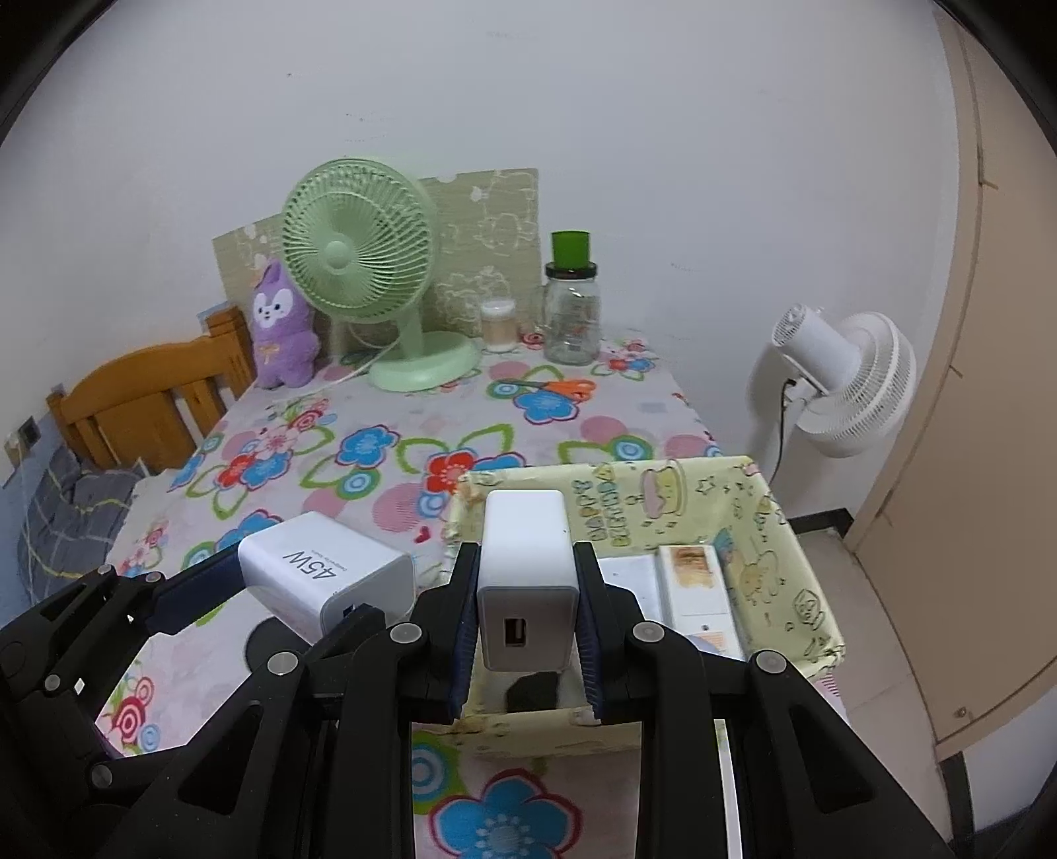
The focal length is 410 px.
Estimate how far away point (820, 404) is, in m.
0.58
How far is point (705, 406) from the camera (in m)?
0.79
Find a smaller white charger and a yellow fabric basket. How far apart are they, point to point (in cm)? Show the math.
Smaller white charger: pixel (527, 579), depth ≈ 9.8 cm
Yellow fabric basket: pixel (780, 529), depth ≈ 20.1 cm
Difference in the image plane ≈ 14.9 cm
Depth difference = 20.1 − 9.8 = 10.3 cm
Distance = √(difference in the image plane² + depth difference²) = √(14.9² + 10.3²) = 18.1 cm
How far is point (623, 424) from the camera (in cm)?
45.2
